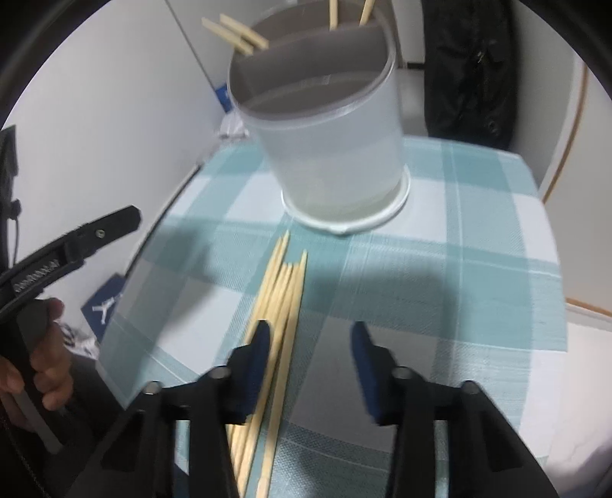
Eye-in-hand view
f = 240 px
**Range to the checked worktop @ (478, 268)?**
5.4 inches

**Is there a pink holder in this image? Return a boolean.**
False

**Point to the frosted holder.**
(329, 126)

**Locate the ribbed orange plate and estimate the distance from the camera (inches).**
Not in frame

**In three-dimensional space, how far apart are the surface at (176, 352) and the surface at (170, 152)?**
44.6 inches

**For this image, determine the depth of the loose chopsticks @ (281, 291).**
6.7 inches

